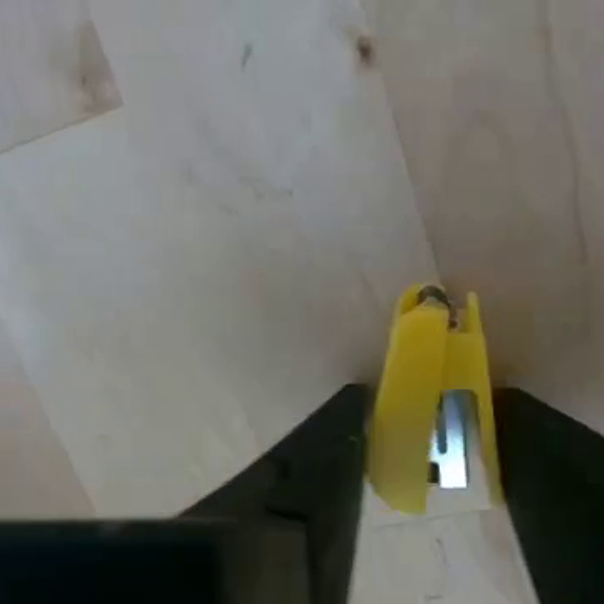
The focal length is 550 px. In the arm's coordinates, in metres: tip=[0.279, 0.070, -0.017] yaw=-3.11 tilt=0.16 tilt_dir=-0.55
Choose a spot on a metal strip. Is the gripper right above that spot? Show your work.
Metal strip: pixel (453, 443)
Spot straight below the gripper: (427, 403)
Error right in the picture ≈ 0.005 m
Error up in the picture ≈ 0.002 m
Picture right, in the arm's axes = (cos(yaw), sin(yaw)) = (cos(-3.11), sin(-3.11)) = (-1.000, -0.032)
Picture up, in the arm's axes = (-sin(yaw), cos(yaw)) = (0.032, -1.000)
Move = error right × picture right + error up × picture up = 0.005 × (-1.000, -0.032) + 0.002 × (0.032, -1.000) = (-0.005, -0.002) m
Goal = tip + move = (0.279, 0.070) + (-0.005, -0.002) = (0.274, 0.068) m
Length of the move = √((-0.005)² + (-0.002)²) = 0.005 m
Lined up (within 0.02 m)? 0.005 < 0.02, so yes
